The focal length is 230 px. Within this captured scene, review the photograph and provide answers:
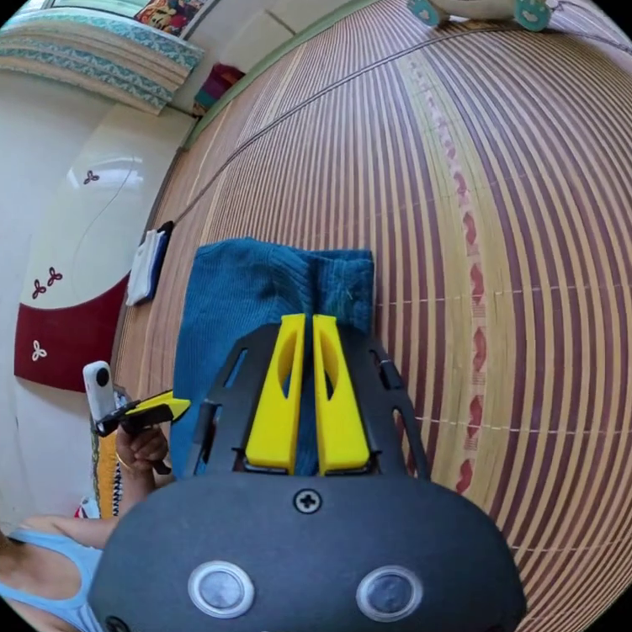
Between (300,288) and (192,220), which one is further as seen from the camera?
(192,220)

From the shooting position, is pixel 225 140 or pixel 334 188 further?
pixel 225 140

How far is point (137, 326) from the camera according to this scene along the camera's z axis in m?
0.889

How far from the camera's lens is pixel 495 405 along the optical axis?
4.37 inches

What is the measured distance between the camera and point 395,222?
0.184 m

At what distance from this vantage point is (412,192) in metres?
0.177

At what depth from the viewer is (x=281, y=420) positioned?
69mm

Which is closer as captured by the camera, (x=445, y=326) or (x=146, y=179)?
(x=445, y=326)

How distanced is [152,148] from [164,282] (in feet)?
3.941

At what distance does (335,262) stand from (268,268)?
7.2 cm

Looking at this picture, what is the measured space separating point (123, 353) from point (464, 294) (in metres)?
1.385

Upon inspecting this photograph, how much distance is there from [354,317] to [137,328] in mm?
1099

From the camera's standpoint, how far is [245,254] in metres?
0.265

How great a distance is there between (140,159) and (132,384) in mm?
1341

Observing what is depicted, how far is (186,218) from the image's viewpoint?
67.7cm

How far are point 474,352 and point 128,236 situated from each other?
1513mm

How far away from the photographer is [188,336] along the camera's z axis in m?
0.310

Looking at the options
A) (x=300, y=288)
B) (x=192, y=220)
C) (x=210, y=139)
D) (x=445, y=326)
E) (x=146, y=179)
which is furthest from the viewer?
(x=146, y=179)

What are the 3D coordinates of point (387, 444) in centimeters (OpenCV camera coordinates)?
(2.2, 3.9, 6.3)

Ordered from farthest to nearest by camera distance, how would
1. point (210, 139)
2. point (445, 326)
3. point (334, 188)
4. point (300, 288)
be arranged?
point (210, 139) > point (334, 188) > point (300, 288) > point (445, 326)

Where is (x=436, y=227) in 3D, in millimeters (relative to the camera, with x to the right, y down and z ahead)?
(91, -67, 159)

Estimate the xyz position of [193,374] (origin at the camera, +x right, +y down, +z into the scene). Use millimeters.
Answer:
(-171, 81, 295)

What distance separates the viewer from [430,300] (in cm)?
15.4
